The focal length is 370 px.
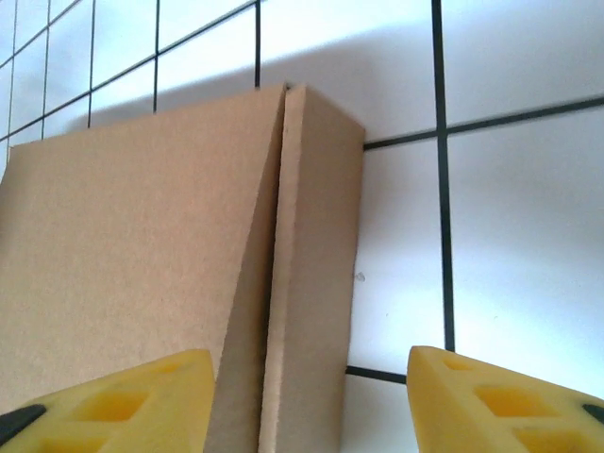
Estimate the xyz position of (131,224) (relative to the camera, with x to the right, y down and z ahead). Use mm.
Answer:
(-80, -3, 174)

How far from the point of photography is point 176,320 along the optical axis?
0.145 meters

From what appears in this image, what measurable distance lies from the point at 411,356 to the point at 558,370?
70 mm

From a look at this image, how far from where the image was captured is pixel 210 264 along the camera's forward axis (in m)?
0.139

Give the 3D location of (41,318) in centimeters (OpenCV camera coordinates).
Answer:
(-14.7, 5.0, 20.8)

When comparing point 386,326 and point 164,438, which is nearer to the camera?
point 164,438

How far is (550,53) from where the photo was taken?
0.427 feet

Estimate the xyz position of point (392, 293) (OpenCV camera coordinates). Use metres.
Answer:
(0.038, 0.026, 0.157)

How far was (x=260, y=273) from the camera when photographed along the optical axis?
0.442 ft

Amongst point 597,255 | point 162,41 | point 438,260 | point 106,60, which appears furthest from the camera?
point 106,60

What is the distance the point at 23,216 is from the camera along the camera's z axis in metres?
0.247

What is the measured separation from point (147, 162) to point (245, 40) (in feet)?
0.329

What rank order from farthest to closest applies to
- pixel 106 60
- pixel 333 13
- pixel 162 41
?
pixel 106 60
pixel 162 41
pixel 333 13

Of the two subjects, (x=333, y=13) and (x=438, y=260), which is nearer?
(x=438, y=260)

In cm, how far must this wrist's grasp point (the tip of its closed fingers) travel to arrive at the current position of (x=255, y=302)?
4.6

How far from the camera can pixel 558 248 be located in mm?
125

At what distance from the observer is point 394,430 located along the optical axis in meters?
0.152

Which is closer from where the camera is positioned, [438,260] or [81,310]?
[438,260]

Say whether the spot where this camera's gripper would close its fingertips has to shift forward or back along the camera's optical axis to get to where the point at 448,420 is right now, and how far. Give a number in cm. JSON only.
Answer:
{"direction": "back", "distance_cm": 2.5}

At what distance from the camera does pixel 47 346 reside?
0.654 feet

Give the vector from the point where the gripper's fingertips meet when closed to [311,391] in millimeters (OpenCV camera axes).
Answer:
(2, 29, 54)

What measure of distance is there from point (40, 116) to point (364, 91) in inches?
15.04

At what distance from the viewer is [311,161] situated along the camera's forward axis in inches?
5.28

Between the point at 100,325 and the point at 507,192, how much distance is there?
0.606ft

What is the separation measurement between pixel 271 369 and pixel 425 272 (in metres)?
0.071

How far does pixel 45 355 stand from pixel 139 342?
0.276 feet

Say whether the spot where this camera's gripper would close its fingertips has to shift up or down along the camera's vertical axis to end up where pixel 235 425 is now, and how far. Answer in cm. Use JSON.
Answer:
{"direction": "down", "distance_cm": 3.3}
